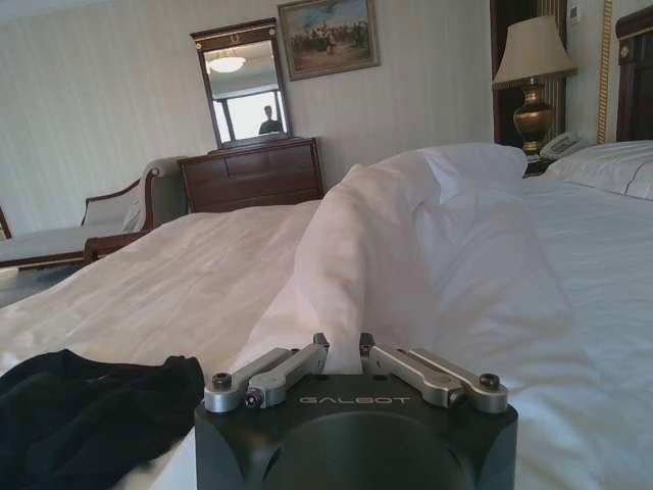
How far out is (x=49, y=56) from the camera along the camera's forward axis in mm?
3559

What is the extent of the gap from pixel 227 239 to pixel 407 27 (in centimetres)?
295.7

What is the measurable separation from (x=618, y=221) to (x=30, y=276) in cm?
456.7

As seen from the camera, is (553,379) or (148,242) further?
(148,242)

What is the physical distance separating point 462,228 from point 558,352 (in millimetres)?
271

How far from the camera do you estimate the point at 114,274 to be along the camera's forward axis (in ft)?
3.620

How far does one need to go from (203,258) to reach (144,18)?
3298 millimetres

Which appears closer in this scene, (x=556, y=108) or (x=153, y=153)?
(x=556, y=108)

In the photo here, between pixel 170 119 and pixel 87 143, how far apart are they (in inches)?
33.91

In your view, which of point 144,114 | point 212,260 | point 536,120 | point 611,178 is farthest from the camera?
point 144,114

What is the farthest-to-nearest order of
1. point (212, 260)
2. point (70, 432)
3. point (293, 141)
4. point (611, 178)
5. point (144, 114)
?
point (144, 114)
point (293, 141)
point (611, 178)
point (212, 260)
point (70, 432)

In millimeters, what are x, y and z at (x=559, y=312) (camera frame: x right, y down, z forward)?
(261, 71, 436)

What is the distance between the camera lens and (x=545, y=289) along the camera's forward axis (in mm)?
478

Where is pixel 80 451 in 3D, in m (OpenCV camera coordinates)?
(-0.225, 0.190, 0.369)

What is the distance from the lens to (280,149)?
321.9cm

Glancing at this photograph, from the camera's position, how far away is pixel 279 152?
10.588ft

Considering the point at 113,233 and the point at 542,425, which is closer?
the point at 542,425

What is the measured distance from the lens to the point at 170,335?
0.680m

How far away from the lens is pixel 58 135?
12.310ft

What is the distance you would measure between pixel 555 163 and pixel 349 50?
229.2 centimetres

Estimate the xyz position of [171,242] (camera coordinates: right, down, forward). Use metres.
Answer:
(-0.546, -0.021, 1.456)

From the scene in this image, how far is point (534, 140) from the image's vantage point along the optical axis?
232.0cm

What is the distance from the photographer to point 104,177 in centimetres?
384.5
